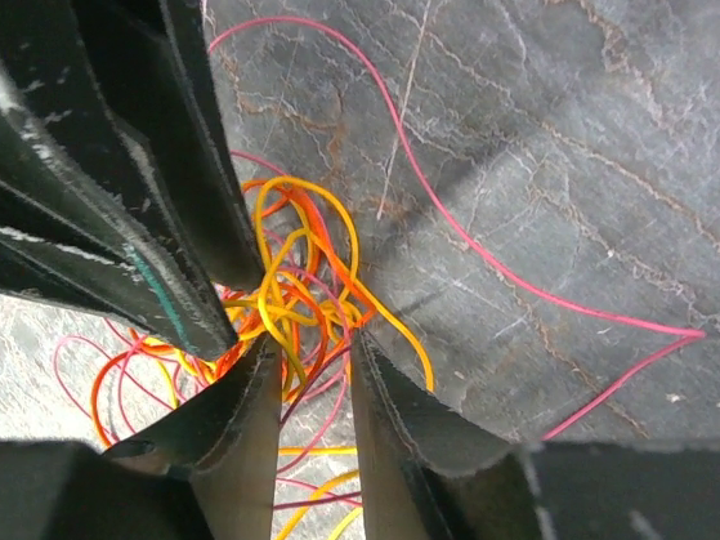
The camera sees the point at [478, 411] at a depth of 164 mm.
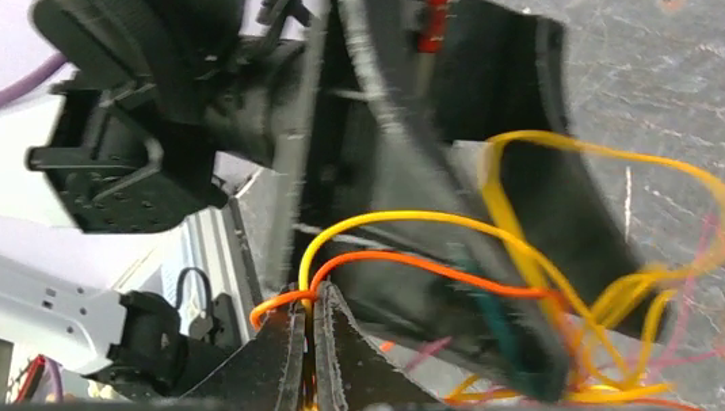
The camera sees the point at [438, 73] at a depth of 206 mm.
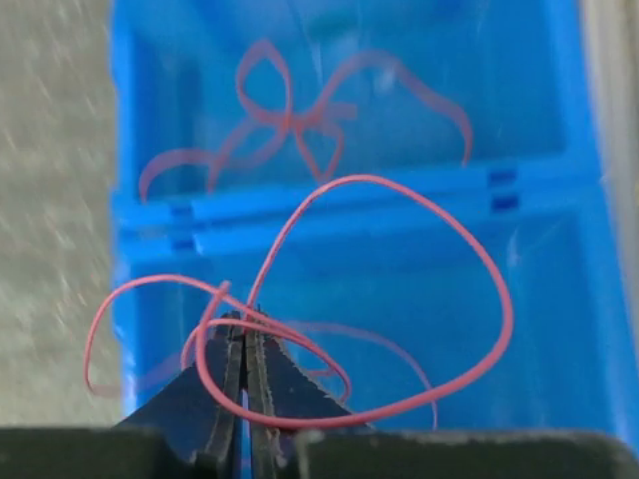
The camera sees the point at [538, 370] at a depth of 321 mm.
